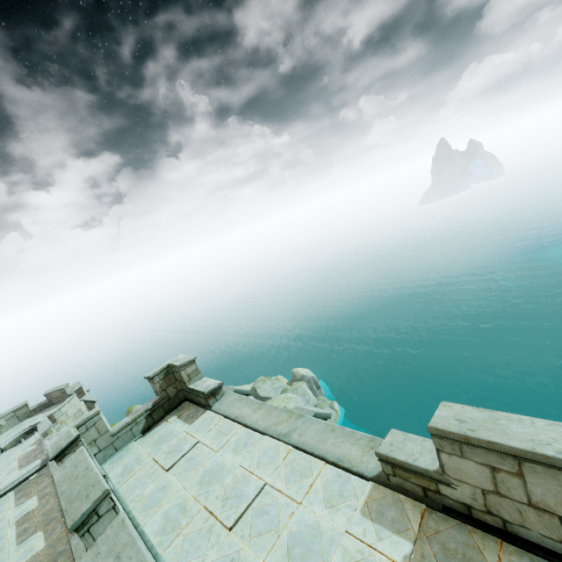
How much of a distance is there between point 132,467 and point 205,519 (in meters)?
3.17

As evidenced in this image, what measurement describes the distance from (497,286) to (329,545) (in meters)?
72.0

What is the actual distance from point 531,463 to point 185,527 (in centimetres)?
540

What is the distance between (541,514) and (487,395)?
55.4m

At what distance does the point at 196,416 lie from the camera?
824 cm

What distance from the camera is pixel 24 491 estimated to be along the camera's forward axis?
53.8 ft

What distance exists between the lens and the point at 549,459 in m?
2.74

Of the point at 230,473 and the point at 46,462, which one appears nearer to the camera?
the point at 230,473

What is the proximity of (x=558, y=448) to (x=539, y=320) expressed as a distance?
63.3m

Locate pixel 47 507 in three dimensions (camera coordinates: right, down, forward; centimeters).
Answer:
(-1184, 1153, 1427)

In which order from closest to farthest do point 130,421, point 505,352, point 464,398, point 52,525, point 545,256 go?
point 130,421 → point 52,525 → point 464,398 → point 505,352 → point 545,256

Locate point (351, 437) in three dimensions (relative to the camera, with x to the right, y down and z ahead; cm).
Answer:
(137, 305, 546)

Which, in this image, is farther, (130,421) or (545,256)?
(545,256)

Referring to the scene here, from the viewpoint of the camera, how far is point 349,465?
4918mm

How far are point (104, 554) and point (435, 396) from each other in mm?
51389

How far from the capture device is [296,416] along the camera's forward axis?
659 cm

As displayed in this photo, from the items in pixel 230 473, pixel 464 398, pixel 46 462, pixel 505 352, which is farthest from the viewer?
pixel 505 352

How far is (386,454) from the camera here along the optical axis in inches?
168

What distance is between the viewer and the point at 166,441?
25.0 ft

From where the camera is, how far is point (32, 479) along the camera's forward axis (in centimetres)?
1730

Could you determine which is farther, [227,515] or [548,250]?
[548,250]

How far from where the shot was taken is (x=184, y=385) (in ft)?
29.3

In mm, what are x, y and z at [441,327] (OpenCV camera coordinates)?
(31296, 9003, 54875)
